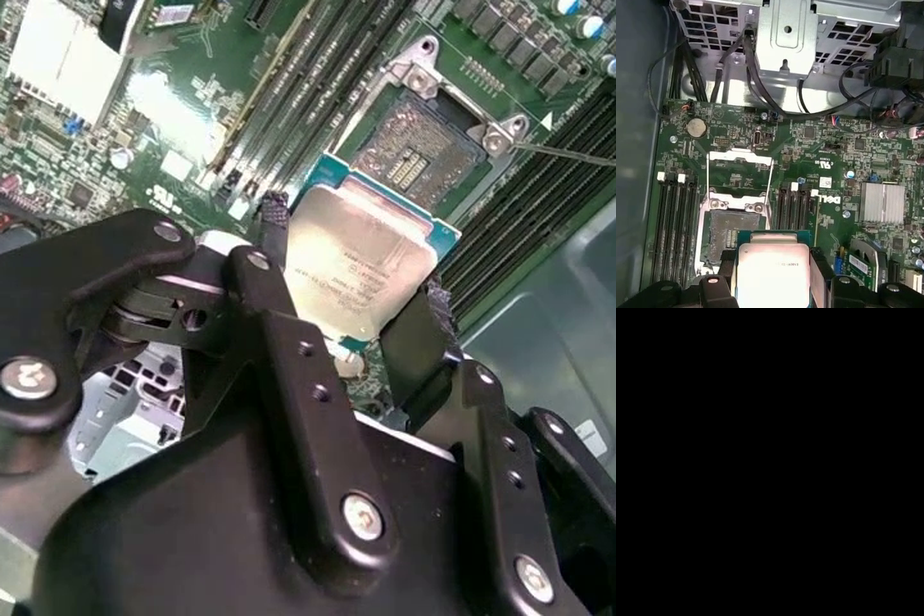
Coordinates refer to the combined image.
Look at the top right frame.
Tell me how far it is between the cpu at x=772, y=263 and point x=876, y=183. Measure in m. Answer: 0.178 m
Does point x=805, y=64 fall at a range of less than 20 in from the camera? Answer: Yep
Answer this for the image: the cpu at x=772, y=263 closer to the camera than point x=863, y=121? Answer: Yep
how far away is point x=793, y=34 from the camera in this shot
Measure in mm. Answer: 206 mm
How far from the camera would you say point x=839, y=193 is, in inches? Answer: 11.2 in
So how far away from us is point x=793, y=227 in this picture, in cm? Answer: 27.1 cm
